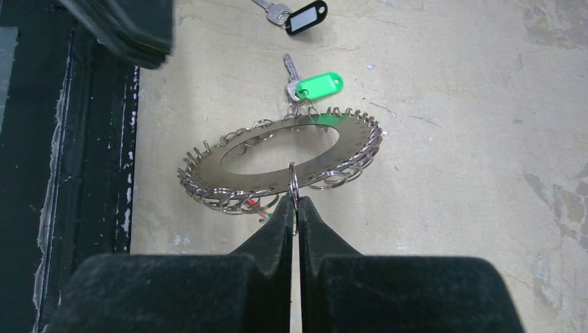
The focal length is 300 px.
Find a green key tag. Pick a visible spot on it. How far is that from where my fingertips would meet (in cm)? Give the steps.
Where the fingertips would meet: at (296, 202), depth ≈ 15.0 cm
Green key tag: at (323, 84), depth ≈ 28.3 cm
Forward = object depth - fingertip depth = 28.3 - 15.0 = 13.3 cm
Right of the fingertips ≈ 2.4 cm
Down from the fingertips ≈ -9.6 cm
Total distance = √(forward² + right² + down²) = √(13.3² + 2.4² + (-9.6)²) = 16.6 cm
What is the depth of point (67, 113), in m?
0.265
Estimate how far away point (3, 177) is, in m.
0.247
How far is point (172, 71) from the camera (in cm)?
28.7
